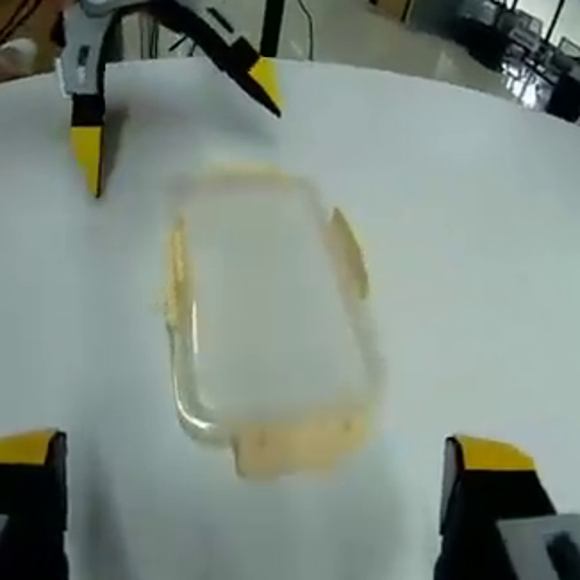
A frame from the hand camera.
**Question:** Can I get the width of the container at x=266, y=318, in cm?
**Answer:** 11.5 cm

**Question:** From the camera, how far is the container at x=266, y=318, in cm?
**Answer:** 20.2 cm

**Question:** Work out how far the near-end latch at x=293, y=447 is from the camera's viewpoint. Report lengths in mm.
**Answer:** 159 mm

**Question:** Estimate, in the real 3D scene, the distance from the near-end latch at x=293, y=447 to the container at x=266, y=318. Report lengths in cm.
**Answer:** 7.1 cm

